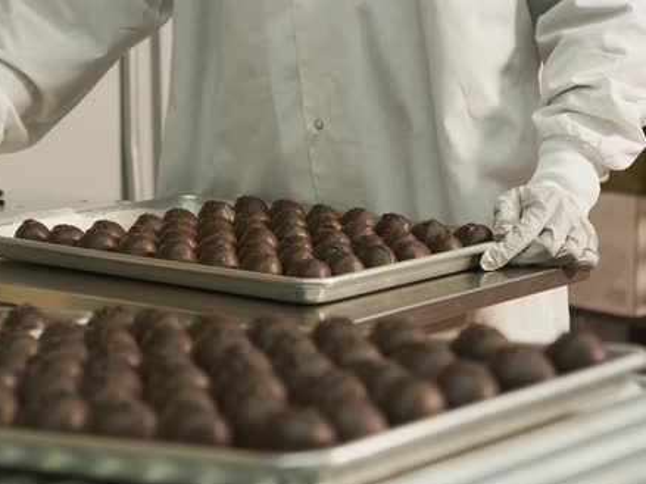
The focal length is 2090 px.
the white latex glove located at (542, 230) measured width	0.09 m
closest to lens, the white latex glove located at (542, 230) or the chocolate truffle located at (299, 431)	the chocolate truffle
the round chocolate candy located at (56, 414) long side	0.04 m
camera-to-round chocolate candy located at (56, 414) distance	1.29 m
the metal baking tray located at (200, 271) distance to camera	1.79 m
